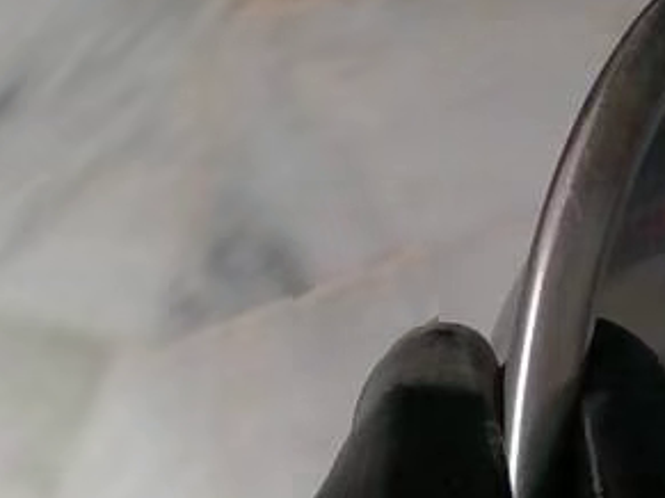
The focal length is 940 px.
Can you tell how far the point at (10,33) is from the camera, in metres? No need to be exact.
0.84 metres
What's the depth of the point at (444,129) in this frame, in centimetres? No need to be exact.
77 centimetres
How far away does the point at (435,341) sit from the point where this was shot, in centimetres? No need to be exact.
8 centimetres
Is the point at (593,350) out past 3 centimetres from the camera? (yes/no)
Yes
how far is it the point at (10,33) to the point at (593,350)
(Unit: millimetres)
838 millimetres
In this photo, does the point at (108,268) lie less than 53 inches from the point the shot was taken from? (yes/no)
Yes
